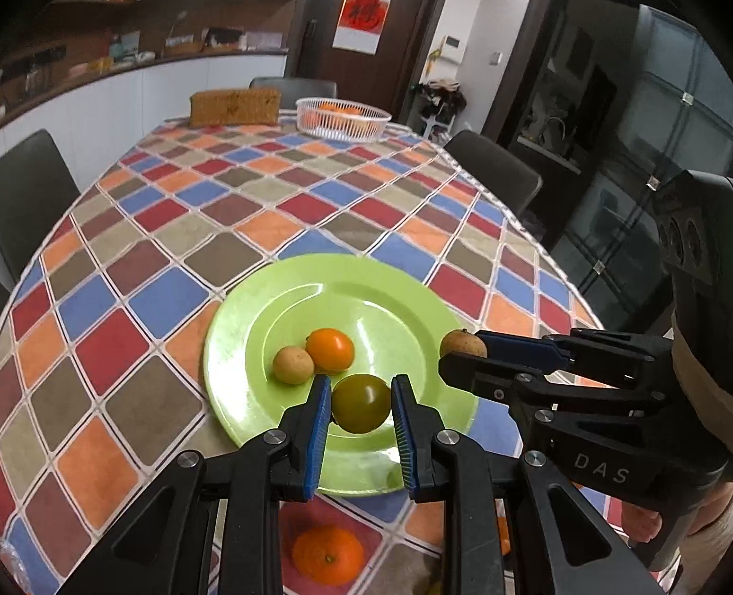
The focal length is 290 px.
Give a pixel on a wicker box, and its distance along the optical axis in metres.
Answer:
(234, 106), 0.600 metres

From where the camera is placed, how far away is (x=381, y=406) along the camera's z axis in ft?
0.39

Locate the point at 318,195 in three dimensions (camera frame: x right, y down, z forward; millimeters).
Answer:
(-72, -155, 421)

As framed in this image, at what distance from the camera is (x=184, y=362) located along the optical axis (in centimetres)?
19.5

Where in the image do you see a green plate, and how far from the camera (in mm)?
[279,313], 242 mm

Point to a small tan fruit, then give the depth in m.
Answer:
(293, 364), 0.193 m

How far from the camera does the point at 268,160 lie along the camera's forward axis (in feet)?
1.59

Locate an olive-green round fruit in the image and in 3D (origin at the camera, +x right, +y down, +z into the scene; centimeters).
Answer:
(361,402), at (-0.2, 4.4, 11.6)

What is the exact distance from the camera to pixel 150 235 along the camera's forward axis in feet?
0.93

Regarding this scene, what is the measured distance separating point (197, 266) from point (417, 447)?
280 millimetres

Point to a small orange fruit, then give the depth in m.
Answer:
(330, 349), 0.205 m

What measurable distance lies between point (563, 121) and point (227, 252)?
3.24 m

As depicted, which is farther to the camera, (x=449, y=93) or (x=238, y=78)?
(x=449, y=93)

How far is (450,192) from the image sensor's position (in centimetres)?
56.7

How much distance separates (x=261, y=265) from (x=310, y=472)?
0.825ft

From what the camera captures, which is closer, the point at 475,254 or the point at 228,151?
the point at 475,254

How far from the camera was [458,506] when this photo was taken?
52 millimetres

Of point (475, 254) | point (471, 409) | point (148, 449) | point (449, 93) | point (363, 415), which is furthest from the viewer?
point (449, 93)

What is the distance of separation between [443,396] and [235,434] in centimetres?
15.7

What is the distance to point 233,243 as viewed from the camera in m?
0.30

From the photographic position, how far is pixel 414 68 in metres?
1.67

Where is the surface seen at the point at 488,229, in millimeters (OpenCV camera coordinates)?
(221, -125, 488)

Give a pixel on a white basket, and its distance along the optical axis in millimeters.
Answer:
(343,117), 620 millimeters
